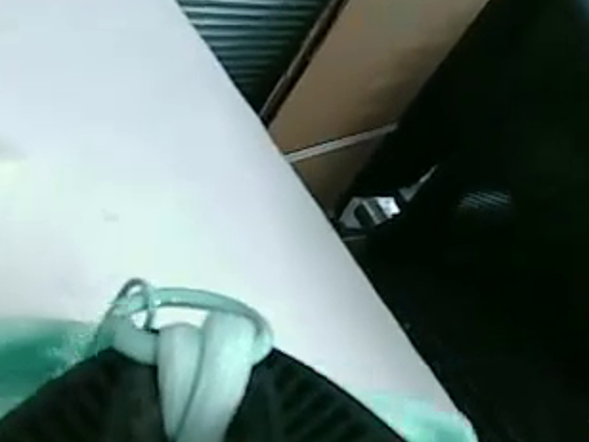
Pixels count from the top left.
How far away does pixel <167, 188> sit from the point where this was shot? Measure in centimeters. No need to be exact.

Approx. 49 centimeters

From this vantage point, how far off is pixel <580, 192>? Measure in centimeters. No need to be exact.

Approx. 55 centimeters

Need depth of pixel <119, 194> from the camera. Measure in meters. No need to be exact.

Approx. 0.47 meters

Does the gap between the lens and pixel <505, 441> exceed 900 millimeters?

No

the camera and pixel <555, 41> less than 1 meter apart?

Yes

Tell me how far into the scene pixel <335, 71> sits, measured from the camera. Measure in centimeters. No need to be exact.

Approx. 118 centimeters

